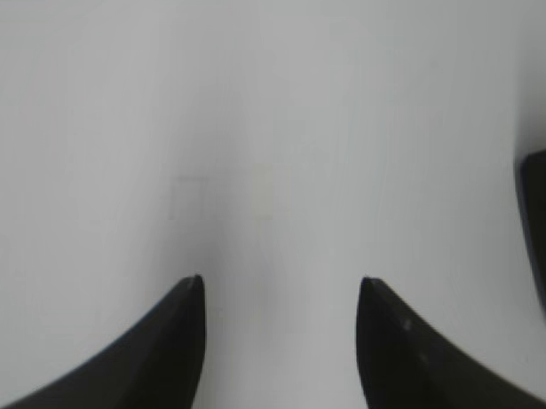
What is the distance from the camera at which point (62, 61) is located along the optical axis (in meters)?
0.37

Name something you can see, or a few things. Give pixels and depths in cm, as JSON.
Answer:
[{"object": "bag", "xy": [541, 233], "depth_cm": 33.1}]

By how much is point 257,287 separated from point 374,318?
24.5cm

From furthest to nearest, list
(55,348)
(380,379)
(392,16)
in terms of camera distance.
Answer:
1. (392,16)
2. (55,348)
3. (380,379)

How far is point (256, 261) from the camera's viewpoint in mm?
345

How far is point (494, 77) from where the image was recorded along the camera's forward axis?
37.8 centimetres

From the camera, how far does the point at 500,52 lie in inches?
15.05

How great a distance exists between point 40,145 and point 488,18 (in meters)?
0.40

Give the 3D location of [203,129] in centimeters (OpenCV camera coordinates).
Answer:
(-5.8, -6.2, 36.2)

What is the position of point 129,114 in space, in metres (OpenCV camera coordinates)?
(-0.119, -0.075, 0.362)

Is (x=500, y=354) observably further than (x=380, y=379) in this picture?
Yes

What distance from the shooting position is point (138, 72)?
36.8 cm

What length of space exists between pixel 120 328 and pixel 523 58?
15.86 inches

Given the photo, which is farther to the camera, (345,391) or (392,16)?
(392,16)

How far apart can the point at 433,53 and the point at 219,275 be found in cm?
26.4

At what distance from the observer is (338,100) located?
0.37m

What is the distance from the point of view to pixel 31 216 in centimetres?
34.5

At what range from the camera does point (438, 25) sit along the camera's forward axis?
385 mm
